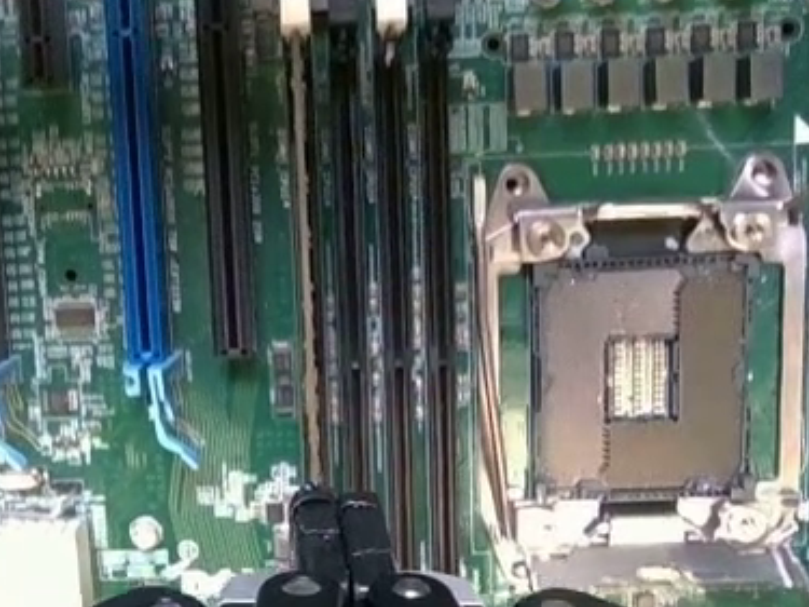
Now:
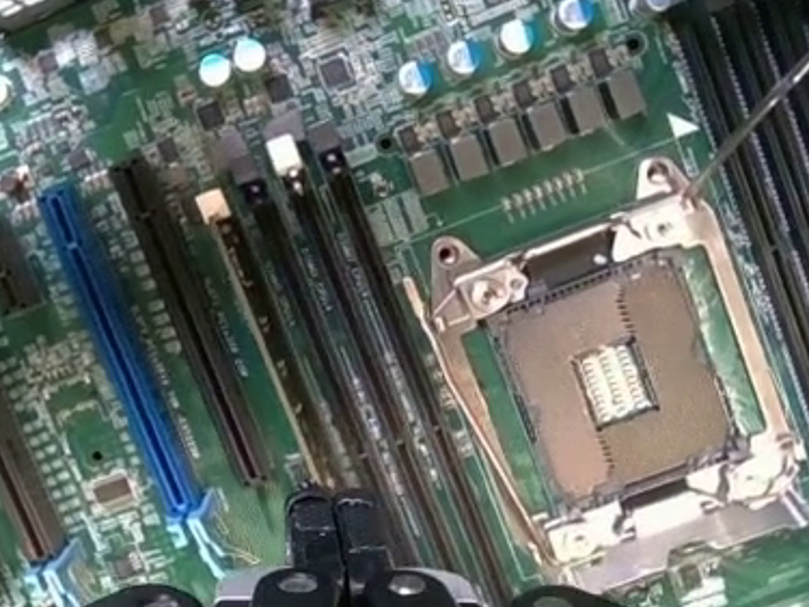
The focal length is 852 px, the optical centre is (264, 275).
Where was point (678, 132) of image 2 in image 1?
[799, 139]
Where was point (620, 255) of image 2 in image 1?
[694, 246]
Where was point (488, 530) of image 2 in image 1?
[456, 489]
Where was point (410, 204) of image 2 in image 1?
[496, 118]
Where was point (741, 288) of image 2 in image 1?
[804, 323]
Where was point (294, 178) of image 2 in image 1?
[392, 38]
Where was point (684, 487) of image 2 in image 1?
[673, 509]
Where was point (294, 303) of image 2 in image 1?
[339, 181]
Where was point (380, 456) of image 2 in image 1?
[371, 376]
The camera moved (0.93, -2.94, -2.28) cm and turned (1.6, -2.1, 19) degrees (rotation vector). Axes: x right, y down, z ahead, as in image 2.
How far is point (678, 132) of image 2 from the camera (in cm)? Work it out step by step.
In image 1: (799, 139)
Lens distortion: small
With the camera's turn undone = (799, 139) rotated by (-1.6, 2.1, -19) degrees = (768, -14)
Disparity in y = -14 − 132 = -146 px
Pixels from centre = -14 − 275 = -289 px
Depth = (focal length × move down − pixels from centre × move ahead) ÷ disparity = (852 × (-2.94) − (-289) × (-2.28)) ÷ (-146) = (-2504.88 − 658.92) ÷ (-146) = -3163.8 ÷ (-146) = 21.7 cm
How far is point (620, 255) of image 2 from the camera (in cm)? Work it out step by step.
In image 1: (694, 246)
Lens distortion: small
With the camera's turn undone = (694, 246) rotated by (-1.6, 2.1, -19) degrees = (702, 123)
Disparity in y = 123 − 255 = -132 px
Pixels from centre = 123 − 275 = -152 px
Depth = (focal length × move down − pixels from centre × move ahead) ÷ disparity = (852 × (-2.94) − (-152) × (-2.28)) ÷ (-132) = (-2504.88 − 346.56) ÷ (-132) = -2851.44 ÷ (-132) = 21.6 cm
